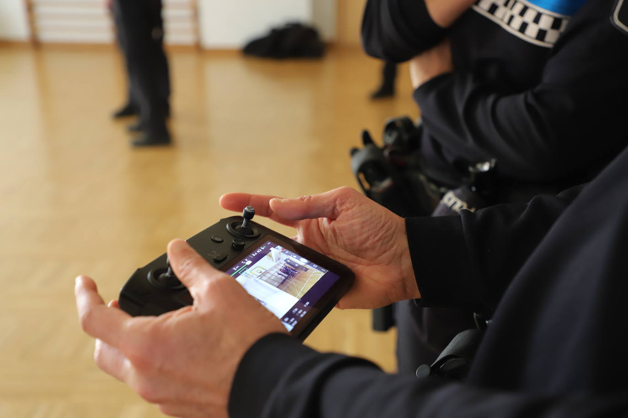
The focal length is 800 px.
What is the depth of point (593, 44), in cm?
159.7
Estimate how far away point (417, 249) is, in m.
1.502
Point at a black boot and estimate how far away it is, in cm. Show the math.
Pixel: (152, 139)
Opposite edges: (130, 142), (169, 137)
Size in the image = sqrt((169 - 130)^2 + (142 - 137)^2) = 39 px
Physical size ≈ 20.2 cm
Depth = focal length * physical size / size in the image = 800 * 20.2 / 39 = 414.4 cm
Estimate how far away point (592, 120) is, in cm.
164.5
